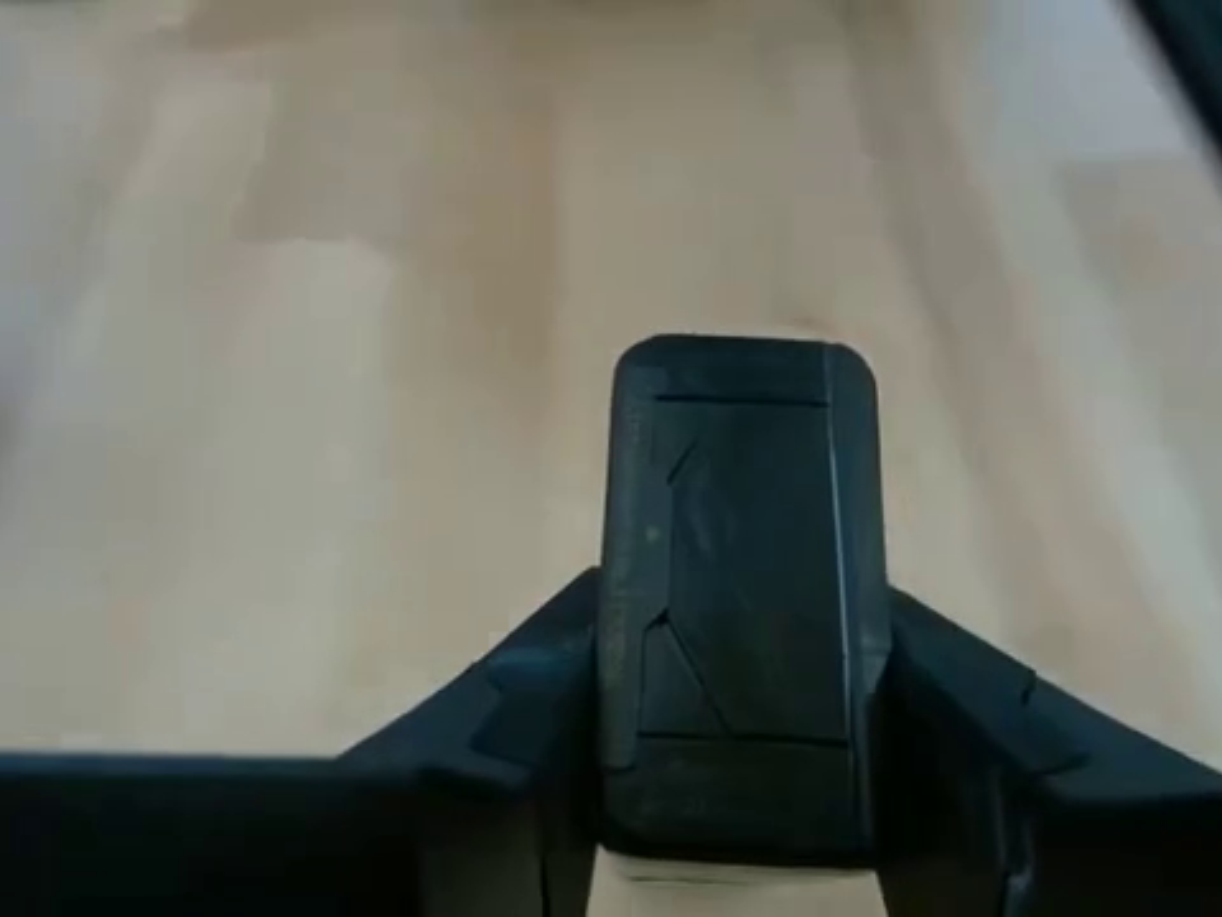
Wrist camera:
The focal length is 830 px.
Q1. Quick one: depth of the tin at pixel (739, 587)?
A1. 8.3 cm.

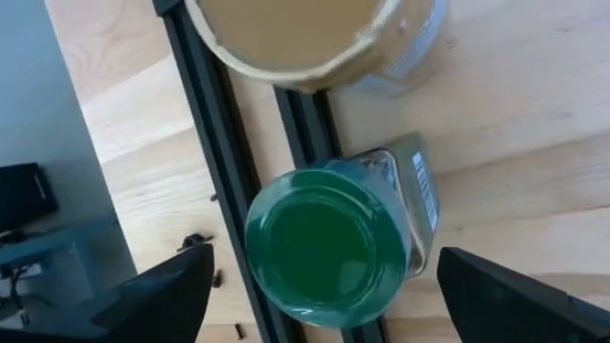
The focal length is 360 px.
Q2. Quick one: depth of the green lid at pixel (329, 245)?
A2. 9.7 cm.

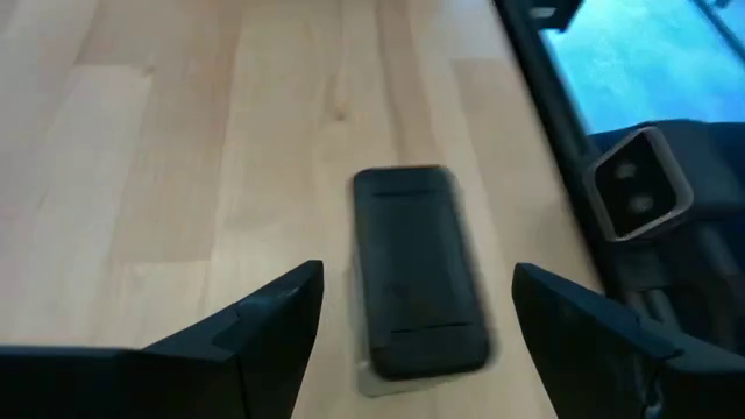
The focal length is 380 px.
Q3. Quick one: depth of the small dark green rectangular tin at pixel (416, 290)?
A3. 9.5 cm.

